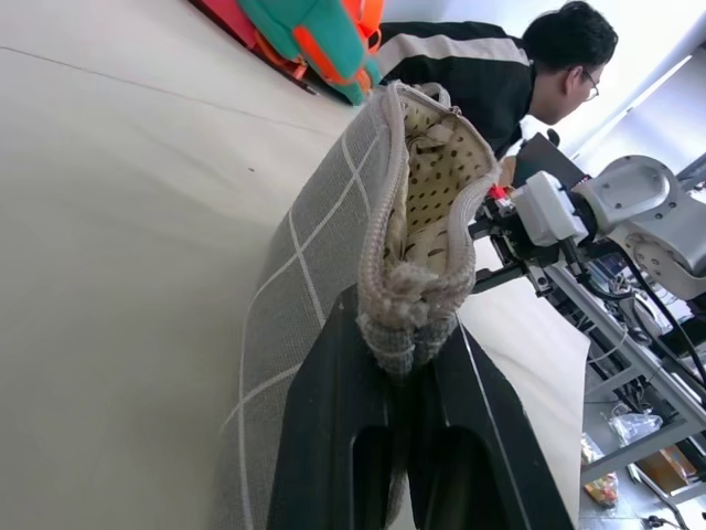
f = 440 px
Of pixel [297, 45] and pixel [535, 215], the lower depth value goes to pixel [535, 215].
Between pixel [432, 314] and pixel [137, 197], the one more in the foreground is pixel [432, 314].
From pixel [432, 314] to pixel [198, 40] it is 0.47 m.
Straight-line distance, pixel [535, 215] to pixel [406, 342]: 0.28 m.
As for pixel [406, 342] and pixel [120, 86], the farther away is pixel [120, 86].
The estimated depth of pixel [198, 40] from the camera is 0.43 m.
